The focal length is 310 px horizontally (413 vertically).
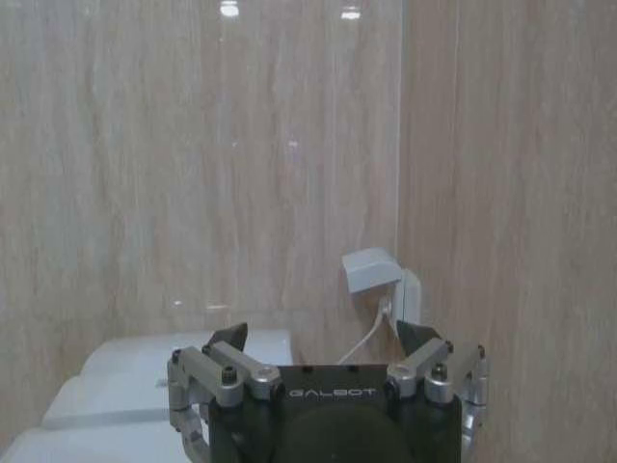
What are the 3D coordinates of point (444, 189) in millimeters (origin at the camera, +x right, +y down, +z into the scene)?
(244, -62, 569)

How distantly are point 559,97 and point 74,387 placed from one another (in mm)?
768

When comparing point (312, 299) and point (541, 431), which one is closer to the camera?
point (541, 431)

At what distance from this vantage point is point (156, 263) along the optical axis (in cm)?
75.1

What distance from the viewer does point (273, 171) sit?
2.455 ft

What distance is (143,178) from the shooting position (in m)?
0.73

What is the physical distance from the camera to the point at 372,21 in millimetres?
750

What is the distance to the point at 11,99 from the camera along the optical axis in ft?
2.33

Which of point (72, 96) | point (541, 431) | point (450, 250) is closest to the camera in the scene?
point (541, 431)

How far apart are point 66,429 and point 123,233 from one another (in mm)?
348

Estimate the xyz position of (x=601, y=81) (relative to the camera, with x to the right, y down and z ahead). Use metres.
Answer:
(0.267, -0.105, 0.285)

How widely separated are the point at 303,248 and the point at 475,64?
0.46 meters

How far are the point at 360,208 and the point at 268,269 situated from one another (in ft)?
0.83

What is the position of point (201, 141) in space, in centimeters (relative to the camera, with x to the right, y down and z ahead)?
(-25.5, -16.4, 72.7)

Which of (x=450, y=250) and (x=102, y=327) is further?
(x=102, y=327)

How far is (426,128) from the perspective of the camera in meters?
0.64

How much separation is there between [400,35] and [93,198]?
2.587 ft

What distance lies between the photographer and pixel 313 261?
781mm

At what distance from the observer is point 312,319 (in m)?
0.80

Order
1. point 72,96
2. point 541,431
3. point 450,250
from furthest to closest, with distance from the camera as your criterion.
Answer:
point 72,96
point 450,250
point 541,431

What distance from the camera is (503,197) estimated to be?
0.41m

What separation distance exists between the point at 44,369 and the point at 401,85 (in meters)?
1.02
